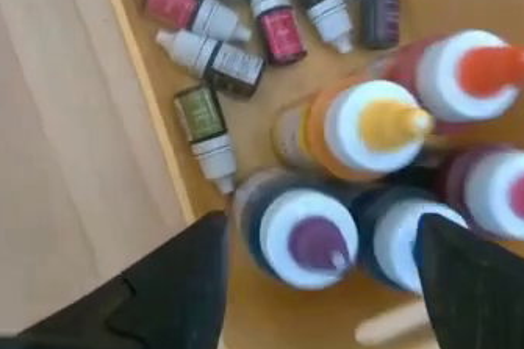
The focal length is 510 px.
Fingers up or down in cam image for the cap at (498, 68): up
the cap at (498, 68) left or right of hand: right
the red-labelled bottle at (504, 185) along-axis offset from fingertips: 47 mm
